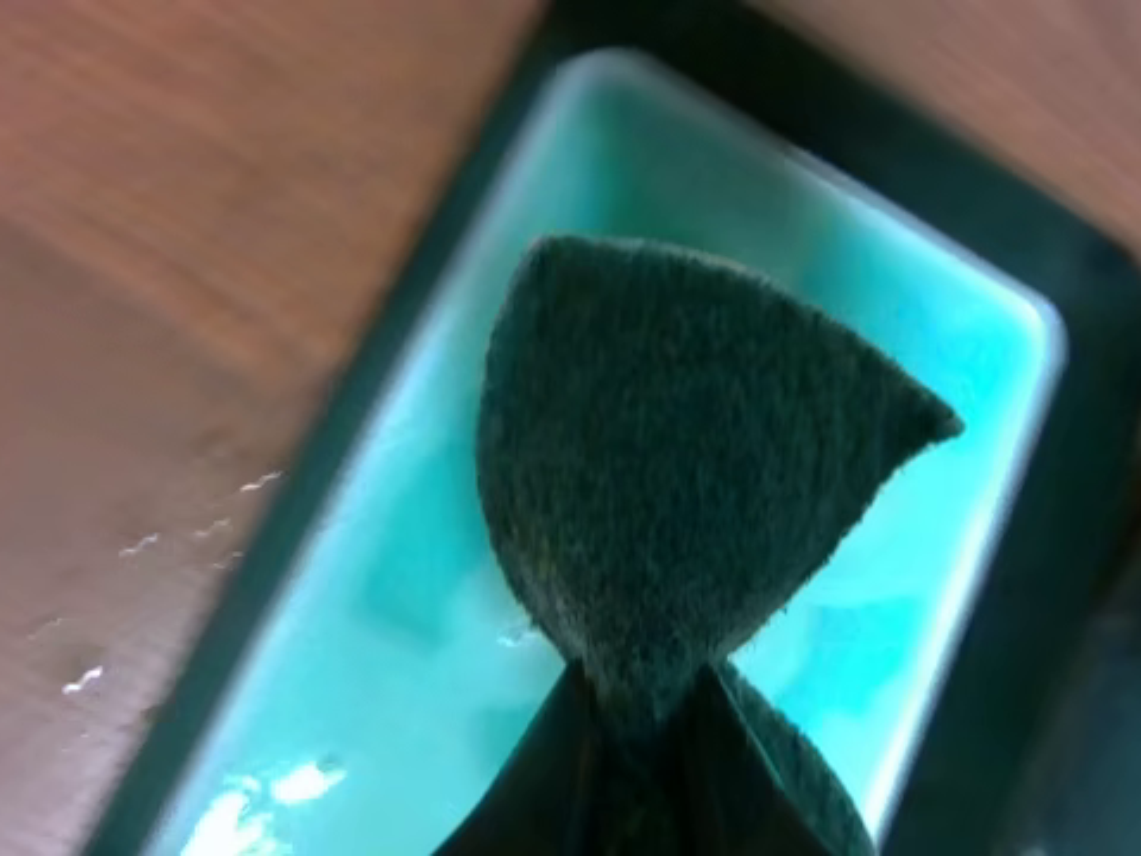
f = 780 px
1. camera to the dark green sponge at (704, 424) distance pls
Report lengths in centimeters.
8.5 cm
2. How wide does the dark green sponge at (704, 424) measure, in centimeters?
4.7 cm
